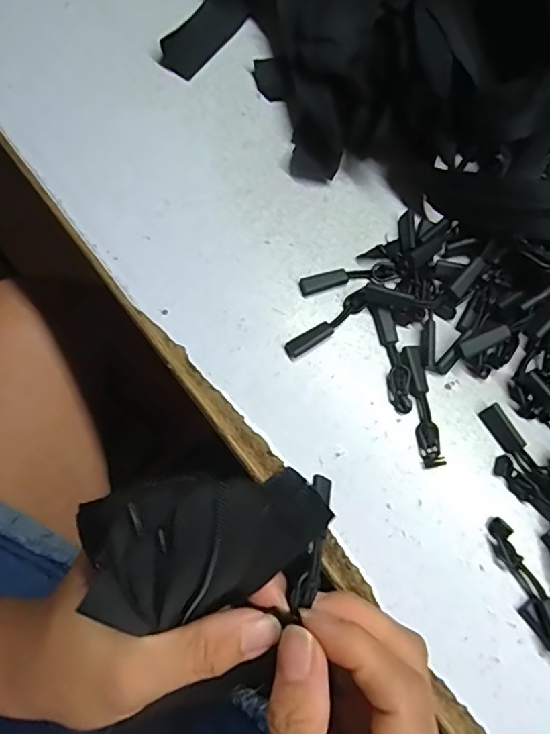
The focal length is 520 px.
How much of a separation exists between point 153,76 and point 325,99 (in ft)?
0.349

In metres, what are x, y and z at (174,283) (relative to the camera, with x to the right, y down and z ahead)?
(-0.052, -0.043, 0.268)

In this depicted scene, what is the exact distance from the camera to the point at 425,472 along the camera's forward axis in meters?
0.244

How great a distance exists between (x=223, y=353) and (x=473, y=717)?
190 millimetres

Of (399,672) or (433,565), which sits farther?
(433,565)

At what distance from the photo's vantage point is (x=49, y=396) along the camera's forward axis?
0.416 m

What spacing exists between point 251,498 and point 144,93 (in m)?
0.252

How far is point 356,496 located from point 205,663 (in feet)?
0.310

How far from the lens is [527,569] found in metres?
0.228

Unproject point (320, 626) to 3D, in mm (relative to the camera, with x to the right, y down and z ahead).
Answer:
(16, 90, 181)

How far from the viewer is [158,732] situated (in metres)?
0.354

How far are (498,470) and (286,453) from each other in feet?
0.324

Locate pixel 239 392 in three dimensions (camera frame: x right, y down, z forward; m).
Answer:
(-0.017, 0.012, 0.252)

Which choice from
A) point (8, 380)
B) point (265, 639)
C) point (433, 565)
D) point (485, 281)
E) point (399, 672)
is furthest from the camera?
point (8, 380)

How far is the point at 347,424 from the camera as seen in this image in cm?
24.8

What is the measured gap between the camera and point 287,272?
0.889 ft

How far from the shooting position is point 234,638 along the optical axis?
18.4 centimetres

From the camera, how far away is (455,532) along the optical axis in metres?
0.235

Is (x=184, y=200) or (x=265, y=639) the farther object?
(x=184, y=200)

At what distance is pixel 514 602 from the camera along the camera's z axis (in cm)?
22.8

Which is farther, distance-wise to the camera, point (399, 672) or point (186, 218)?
point (186, 218)

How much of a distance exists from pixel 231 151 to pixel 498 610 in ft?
0.863

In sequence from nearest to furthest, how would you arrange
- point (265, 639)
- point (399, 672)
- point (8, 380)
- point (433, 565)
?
point (399, 672), point (265, 639), point (433, 565), point (8, 380)
